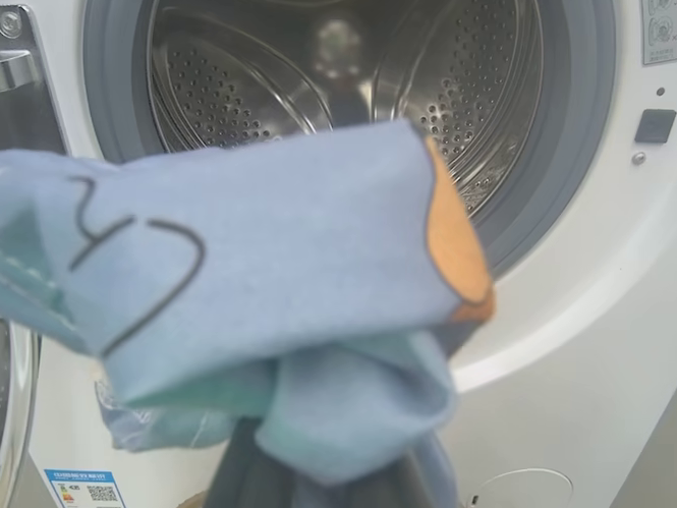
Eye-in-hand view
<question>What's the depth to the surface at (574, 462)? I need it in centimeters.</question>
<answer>48.0 centimeters</answer>
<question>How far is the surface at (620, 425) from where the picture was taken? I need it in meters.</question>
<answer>0.451 meters</answer>
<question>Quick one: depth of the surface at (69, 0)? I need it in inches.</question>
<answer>10.7 inches</answer>
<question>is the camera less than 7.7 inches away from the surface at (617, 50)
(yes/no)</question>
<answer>No</answer>
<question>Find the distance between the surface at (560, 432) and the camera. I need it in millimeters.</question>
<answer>454 millimeters</answer>
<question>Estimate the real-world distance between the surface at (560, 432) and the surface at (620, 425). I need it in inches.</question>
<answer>2.1 inches</answer>
